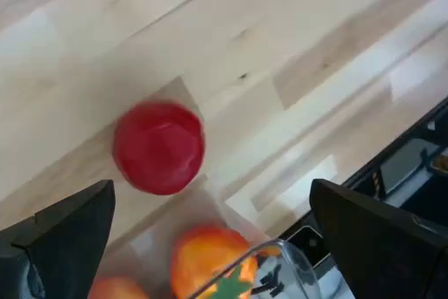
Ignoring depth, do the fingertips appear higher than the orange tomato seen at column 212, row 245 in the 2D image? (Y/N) Y.
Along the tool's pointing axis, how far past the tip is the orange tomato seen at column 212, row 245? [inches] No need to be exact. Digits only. 4
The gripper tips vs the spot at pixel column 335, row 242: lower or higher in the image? Higher.
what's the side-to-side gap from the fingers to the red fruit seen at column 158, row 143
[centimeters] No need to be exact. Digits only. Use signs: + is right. -3
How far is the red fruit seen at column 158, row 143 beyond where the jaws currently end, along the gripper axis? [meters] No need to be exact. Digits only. 0.07
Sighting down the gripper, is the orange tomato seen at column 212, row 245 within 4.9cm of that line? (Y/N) N.
